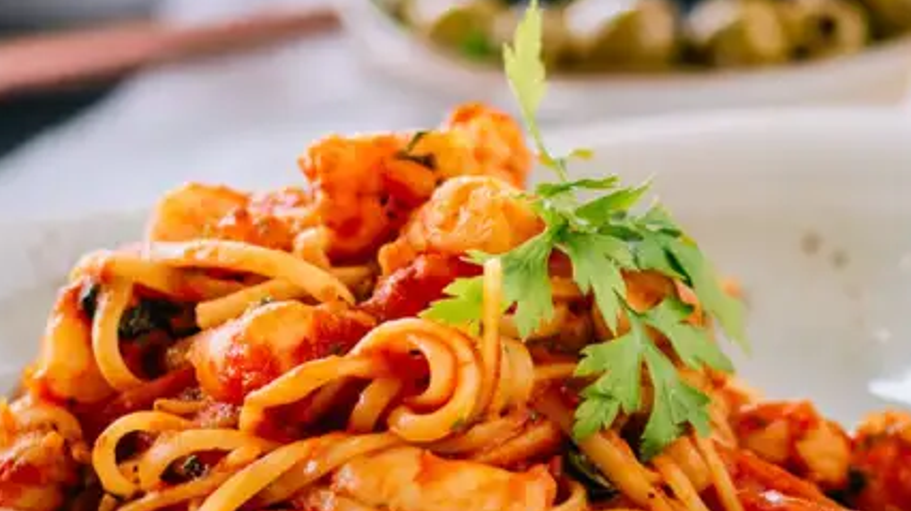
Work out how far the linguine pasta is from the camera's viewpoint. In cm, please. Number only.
60.9
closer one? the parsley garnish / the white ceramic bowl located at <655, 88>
parsley garnish
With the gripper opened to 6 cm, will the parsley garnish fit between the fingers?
yes
